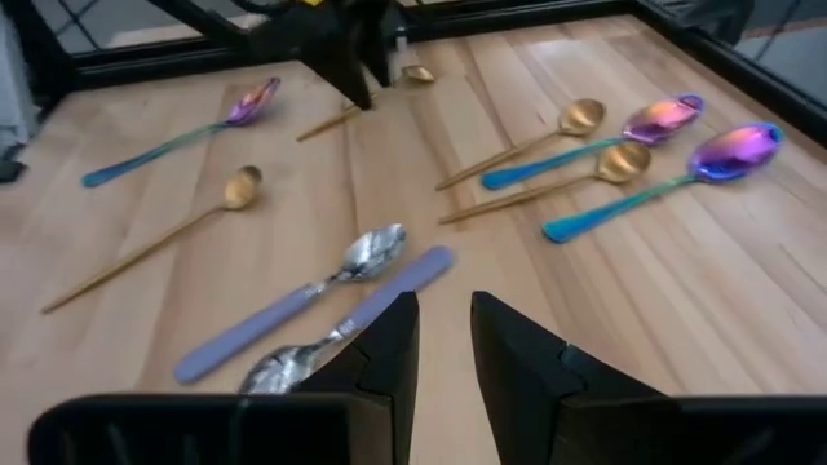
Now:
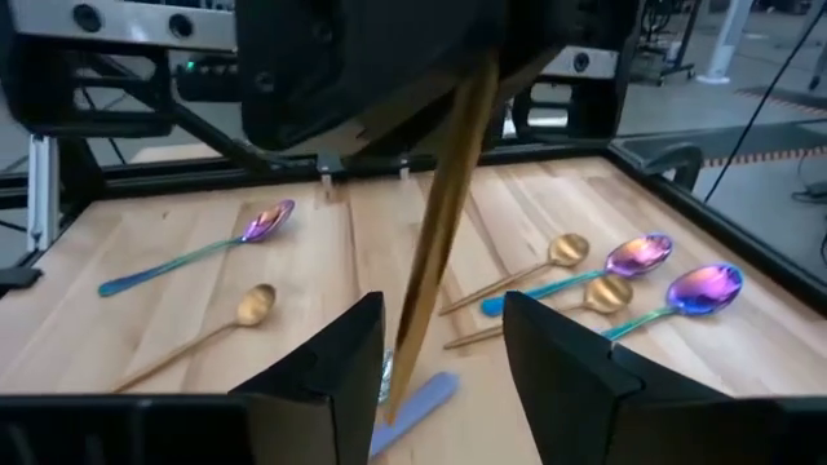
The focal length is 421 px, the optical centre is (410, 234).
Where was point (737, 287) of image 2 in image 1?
[772, 148]
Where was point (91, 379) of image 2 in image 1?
[83, 265]
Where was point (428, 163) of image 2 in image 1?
[427, 31]
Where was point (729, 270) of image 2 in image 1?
[765, 131]
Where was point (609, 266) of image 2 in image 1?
[626, 133]
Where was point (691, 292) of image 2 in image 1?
[719, 156]
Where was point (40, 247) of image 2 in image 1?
[20, 140]
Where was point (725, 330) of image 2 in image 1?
[753, 195]
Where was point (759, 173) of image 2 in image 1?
[817, 38]
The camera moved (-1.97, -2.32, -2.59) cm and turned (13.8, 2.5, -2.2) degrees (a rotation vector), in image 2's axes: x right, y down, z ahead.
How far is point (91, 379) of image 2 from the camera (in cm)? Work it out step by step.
In image 1: (83, 265)
Lens distortion: small
With the camera's turn undone = (83, 265) rotated by (-13.8, -2.5, 2.2) degrees = (33, 360)
Parallax in x = 33 - 91 = -58 px
Pixels from centre = 33 - 410 = -377 px
Depth = (focal length * move right - pixels from centre * move ahead) / parallax = (421 * (-1.97) - (-377) * (-2.59)) / (-58) = (-829.37 - 976.43) / (-58) = -1805.8 / (-58) = 31.1 cm
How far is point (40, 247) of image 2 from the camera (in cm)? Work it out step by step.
In image 1: (20, 140)
Lens distortion: small
With the camera's turn undone = (20, 140) rotated by (-13.8, -2.5, 2.2) degrees = (-1, 226)
Parallax in x = -1 - 40 = -41 px
Pixels from centre = -1 - 410 = -411 px
Depth = (focal length * move right - pixels from centre * move ahead) / parallax = (421 * (-1.97) - (-411) * (-2.59)) / (-41) = (-829.37 - 1064.49) / (-41) = -1893.86 / (-41) = 46.2 cm
